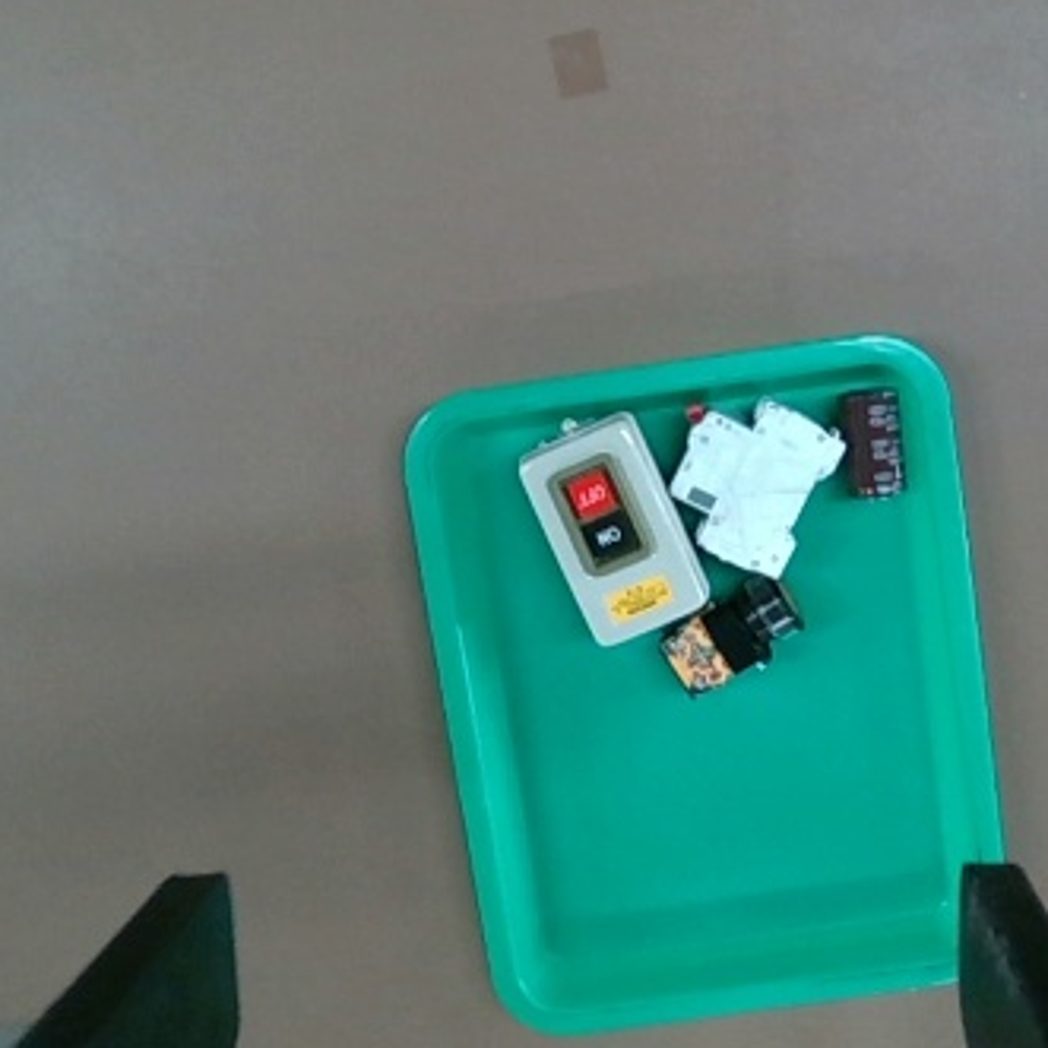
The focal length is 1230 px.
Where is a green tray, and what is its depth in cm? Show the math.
Position in the image: (751, 843)
Opposite edges: (668, 365), (758, 1008)
Size in pixels = sqrt((758 - 668)^2 + (1008 - 365)^2) = 649 px
True size: about 32.9 cm
Depth = focal length * true size / size in pixels = 1230 * 32.9 / 649 = 62.4 cm
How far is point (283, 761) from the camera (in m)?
0.634
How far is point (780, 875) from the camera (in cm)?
63.9
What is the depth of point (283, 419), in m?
0.613
